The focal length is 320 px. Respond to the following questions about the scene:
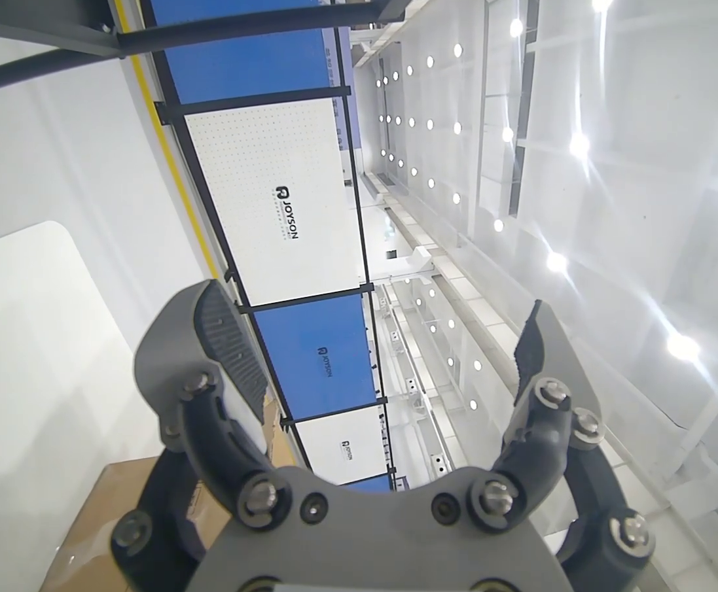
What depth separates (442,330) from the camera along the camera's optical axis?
11.289m

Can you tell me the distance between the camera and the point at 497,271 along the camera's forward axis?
9.641 metres

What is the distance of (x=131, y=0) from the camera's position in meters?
1.656

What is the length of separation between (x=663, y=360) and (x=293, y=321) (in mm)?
7484

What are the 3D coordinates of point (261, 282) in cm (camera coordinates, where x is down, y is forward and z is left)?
(-11.4, 261.3, 79.5)

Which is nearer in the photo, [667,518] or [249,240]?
[249,240]

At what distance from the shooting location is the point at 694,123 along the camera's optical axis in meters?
4.139

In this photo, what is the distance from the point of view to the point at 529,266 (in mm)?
8768

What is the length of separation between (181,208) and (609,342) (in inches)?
343.36

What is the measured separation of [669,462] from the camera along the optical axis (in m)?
5.775

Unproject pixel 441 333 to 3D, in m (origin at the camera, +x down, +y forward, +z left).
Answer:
(1.382, 11.264, -3.013)

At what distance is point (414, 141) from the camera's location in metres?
13.067

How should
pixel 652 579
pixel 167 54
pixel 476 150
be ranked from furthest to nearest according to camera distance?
pixel 476 150 > pixel 652 579 > pixel 167 54

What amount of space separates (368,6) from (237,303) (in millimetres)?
2608

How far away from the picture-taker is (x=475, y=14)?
823.5cm

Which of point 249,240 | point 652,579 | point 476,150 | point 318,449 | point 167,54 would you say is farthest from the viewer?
point 476,150

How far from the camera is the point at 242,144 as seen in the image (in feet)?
6.847

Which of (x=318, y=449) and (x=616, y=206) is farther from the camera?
(x=616, y=206)

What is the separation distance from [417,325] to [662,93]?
8790 millimetres

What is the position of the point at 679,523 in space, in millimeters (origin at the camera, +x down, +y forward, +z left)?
(4683, 5323, -6467)

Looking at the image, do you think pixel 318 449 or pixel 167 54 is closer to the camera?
pixel 167 54

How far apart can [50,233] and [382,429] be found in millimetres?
3749

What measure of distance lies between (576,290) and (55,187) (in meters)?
9.164
